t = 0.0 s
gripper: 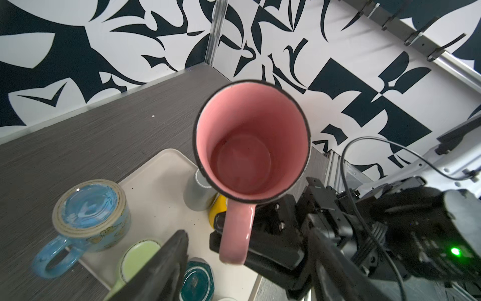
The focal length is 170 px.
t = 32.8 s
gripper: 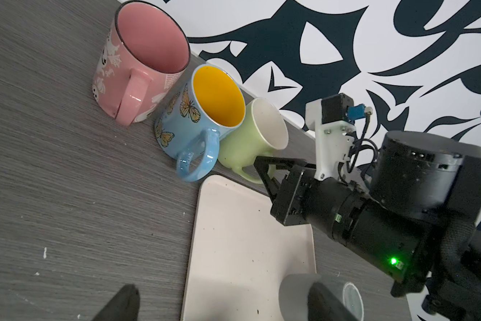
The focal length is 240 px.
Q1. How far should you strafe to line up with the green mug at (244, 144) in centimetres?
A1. Right 3.8 cm

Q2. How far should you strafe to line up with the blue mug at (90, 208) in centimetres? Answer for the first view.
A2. Left 23.2 cm

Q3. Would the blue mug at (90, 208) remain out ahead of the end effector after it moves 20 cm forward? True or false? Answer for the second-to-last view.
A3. False

